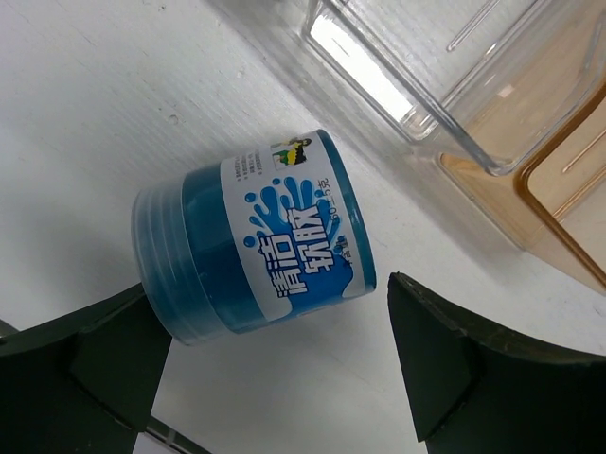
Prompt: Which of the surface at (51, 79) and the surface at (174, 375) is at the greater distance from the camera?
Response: the surface at (174, 375)

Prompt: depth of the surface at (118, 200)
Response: 0.168 m

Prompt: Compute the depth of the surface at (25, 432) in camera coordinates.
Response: 0.068 m

